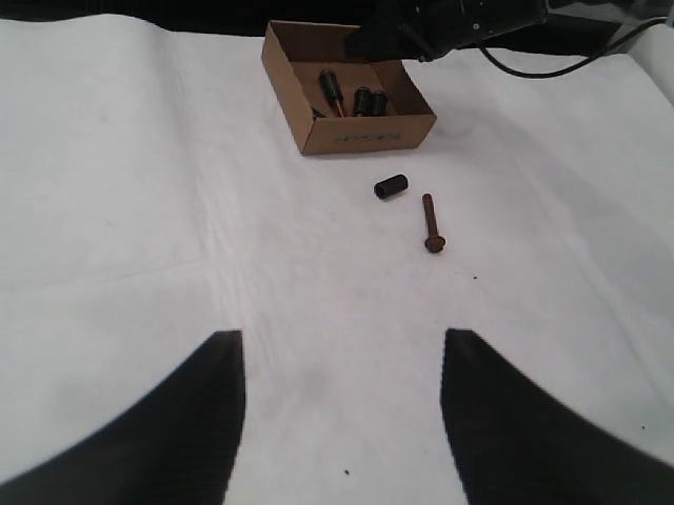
camera range to the loose black sleeve at (390, 188) (cm): 54.7
distance between the rusty bolt at (431, 221) and the surface at (361, 450) (cm): 24.4
depth order the rusty bolt at (431, 221) vs the surface at (281, 347) - farther: rusty bolt at (431, 221)
which nearer the surface at (588, 84) vs the surface at (105, 105): surface at (105, 105)
the surface at (105, 105) / the surface at (241, 79) distance (cm): 15.1
the cardboard box at (363, 136) / the loose black sleeve at (390, 188) distance (cm): 6.5
